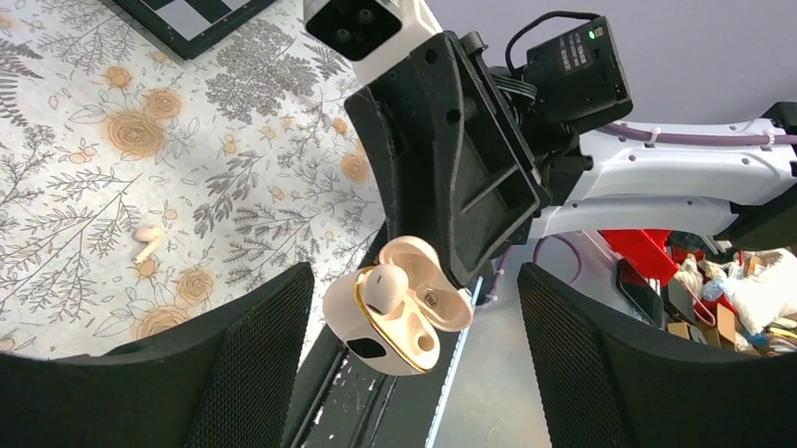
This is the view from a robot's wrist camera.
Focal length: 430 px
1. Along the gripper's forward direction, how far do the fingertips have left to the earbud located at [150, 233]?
That'd be 12.7 centimetres.
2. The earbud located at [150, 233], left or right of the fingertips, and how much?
Should be 21.9 centimetres to the left.
